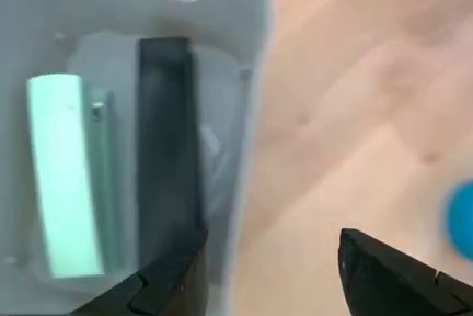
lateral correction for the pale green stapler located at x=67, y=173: left
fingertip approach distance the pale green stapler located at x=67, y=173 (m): 0.079
